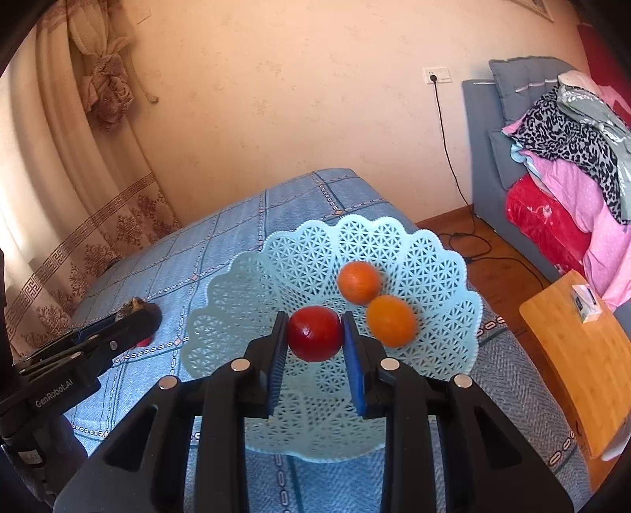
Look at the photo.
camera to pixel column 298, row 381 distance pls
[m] 0.171 metres
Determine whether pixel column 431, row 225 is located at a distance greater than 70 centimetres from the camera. Yes
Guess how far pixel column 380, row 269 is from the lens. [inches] 8.8 inches
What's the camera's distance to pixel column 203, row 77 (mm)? 789 millimetres
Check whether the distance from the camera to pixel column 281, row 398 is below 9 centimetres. No
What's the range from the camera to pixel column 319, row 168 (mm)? 1129 millimetres
